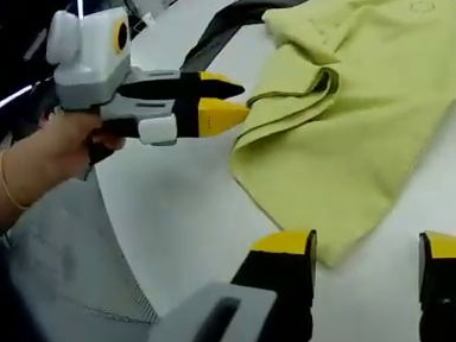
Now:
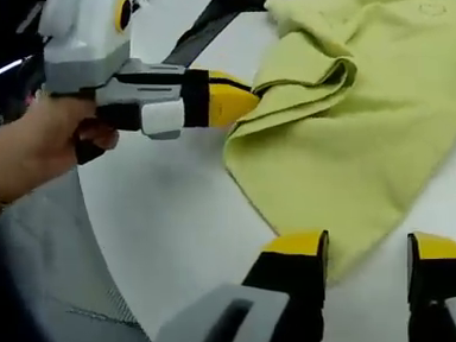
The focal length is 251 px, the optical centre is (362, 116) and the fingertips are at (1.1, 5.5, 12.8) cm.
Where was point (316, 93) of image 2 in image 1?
[306, 101]
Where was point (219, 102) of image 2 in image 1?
[207, 116]
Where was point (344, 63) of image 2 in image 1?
[328, 72]
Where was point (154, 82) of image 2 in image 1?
[152, 96]
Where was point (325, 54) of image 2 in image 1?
[314, 63]
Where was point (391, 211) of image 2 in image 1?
[381, 200]
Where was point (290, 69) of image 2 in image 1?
[279, 80]
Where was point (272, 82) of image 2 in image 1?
[261, 95]
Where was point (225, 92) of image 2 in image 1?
[213, 107]
